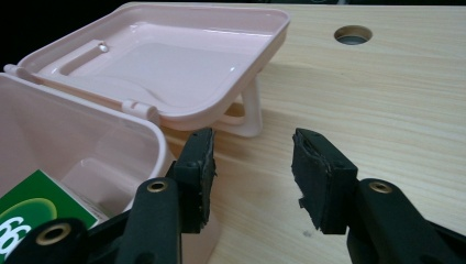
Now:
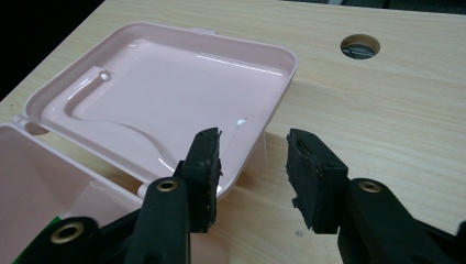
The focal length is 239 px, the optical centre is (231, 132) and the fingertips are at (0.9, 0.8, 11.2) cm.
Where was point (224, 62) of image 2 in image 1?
[220, 32]
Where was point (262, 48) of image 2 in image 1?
[255, 13]
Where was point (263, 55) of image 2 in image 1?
[256, 20]
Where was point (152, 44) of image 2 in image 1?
[153, 25]
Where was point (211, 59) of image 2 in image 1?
[207, 32]
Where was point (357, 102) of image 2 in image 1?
[353, 79]
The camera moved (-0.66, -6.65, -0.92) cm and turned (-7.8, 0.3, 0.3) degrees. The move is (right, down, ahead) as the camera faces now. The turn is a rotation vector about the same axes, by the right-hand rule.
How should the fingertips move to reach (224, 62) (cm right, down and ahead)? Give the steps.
Same point in image 1: (220, 32)
Lens distortion: small
Without the rotation = (220, 32) rotated by (7.8, -0.3, -0.3) degrees = (217, -9)
Parallax in y = -9 − 62 = -71 px
Pixels from centre = -9 − 132 = -141 px
Depth = (focal length × move down − pixels from centre × move ahead) ÷ parallax = (239 × (-6.65) − (-141) × (-0.92)) ÷ (-71) = (-1589.35 − 129.72) ÷ (-71) = -1719.07 ÷ (-71) = 24.2 cm
Right of the camera = (x − centre x) × depth ÷ focal length = (224 − 231) × 24.2 ÷ 239 = -0.7 cm
Down from the camera = (y − centre y) × depth ÷ focal length = (62 − 132) × 24.2 ÷ 239 = -7.1 cm
Offset = (right, down, depth) − fingertips = (-0.7, -7.1, 24.2) − (0.9, 0.8, 11.2) = (-1.6, -7.9, 13.0) cm
Between the fingers? no
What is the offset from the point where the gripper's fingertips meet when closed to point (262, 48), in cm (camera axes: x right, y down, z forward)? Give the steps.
Same point in image 1: (255, 13)
Lens distortion: small
Without the rotation = (255, 13) rotated by (7.8, -0.3, -0.3) degrees = (255, -31)
Parallax in y = -31 − 48 = -79 px
Pixels from centre = -31 − 132 = -163 px
Depth = (focal length × move down − pixels from centre × move ahead) ÷ parallax = (239 × (-6.65) − (-163) × (-0.92)) ÷ (-79) = (-1589.35 − 149.96) ÷ (-79) = -1739.31 ÷ (-79) = 22.0 cm
Right of the camera = (x − centre x) × depth ÷ focal length = (262 − 231) × 22.0 ÷ 239 = 2.9 cm
Down from the camera = (y − centre y) × depth ÷ focal length = (48 − 132) × 22.0 ÷ 239 = -7.7 cm
Offset = (right, down, depth) − fingertips = (2.9, -7.7, 22.0) − (0.9, 0.8, 11.2) = (2.0, -8.5, 10.8) cm
Between the fingers? no
